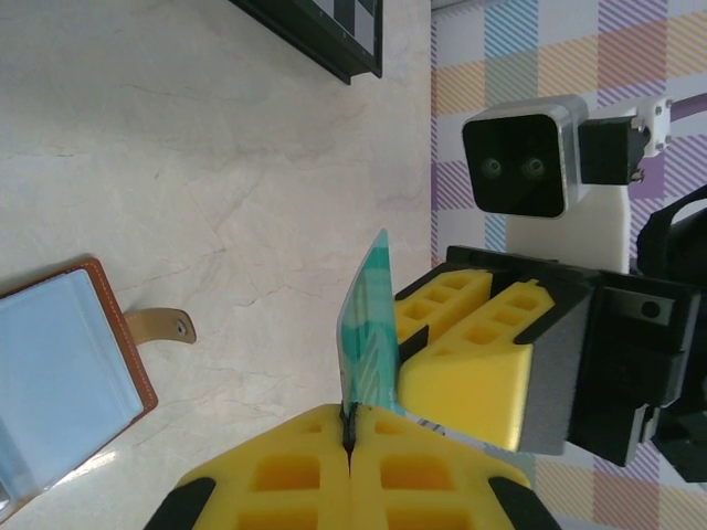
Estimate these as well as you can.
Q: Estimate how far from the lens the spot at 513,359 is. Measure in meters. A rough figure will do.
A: roughly 0.12 m
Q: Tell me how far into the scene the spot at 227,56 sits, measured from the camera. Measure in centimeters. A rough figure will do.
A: roughly 33 cm
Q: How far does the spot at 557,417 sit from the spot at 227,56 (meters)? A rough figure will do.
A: roughly 0.33 m
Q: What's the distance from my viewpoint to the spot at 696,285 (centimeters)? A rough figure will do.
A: roughly 19 cm
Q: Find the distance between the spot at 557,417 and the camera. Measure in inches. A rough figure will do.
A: roughly 5 in
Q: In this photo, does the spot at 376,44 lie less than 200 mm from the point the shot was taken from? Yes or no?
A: no
